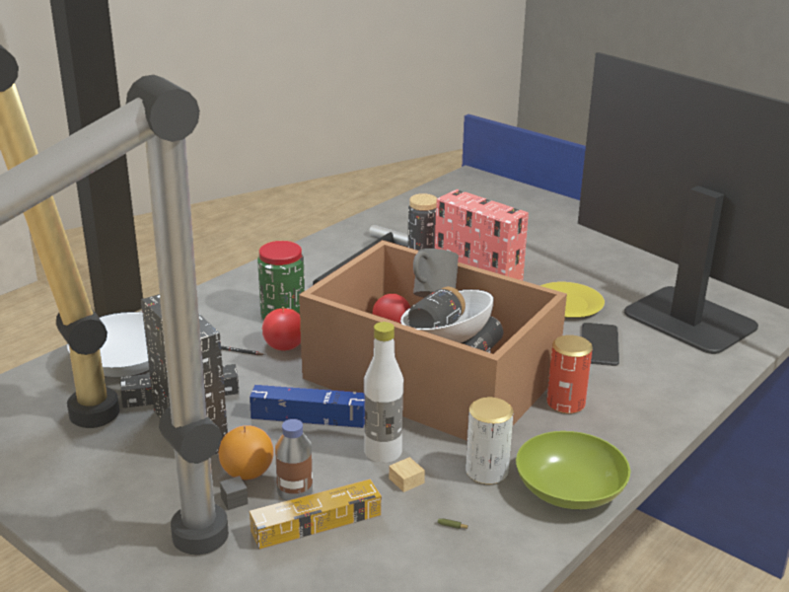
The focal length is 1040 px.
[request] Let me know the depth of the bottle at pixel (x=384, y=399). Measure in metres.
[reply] ~1.58 metres.
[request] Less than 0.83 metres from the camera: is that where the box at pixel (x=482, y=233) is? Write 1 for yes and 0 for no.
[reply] 0
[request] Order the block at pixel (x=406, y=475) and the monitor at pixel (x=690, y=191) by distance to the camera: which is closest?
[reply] The block.
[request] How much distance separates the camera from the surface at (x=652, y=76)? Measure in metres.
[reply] ~1.93 metres.
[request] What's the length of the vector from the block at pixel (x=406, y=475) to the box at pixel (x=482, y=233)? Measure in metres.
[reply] ~0.61 metres.
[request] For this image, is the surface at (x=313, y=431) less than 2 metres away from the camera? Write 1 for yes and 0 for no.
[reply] 1
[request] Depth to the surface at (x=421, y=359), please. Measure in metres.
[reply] ~1.68 metres.
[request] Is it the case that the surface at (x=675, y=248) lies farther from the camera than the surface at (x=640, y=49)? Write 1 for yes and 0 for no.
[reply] 0
